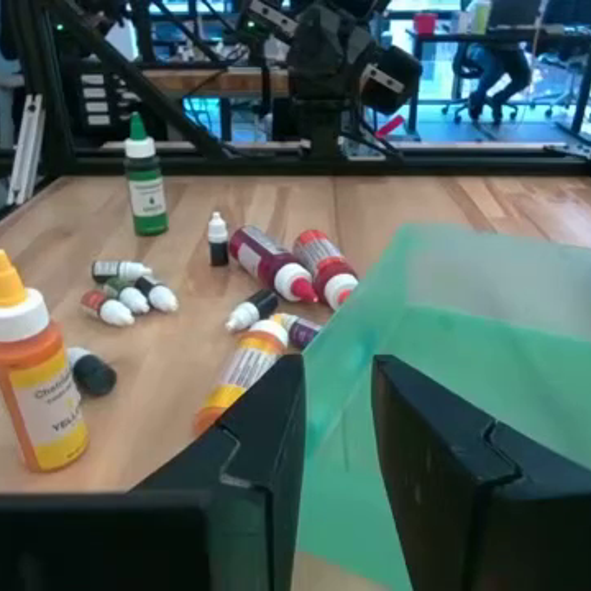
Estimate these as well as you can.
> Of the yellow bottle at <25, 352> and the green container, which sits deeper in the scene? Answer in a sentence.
The green container is the more distant one.
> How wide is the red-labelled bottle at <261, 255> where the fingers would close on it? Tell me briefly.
3.3 centimetres wide.
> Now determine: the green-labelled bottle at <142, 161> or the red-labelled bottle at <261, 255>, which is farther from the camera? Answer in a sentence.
The green-labelled bottle is more distant.
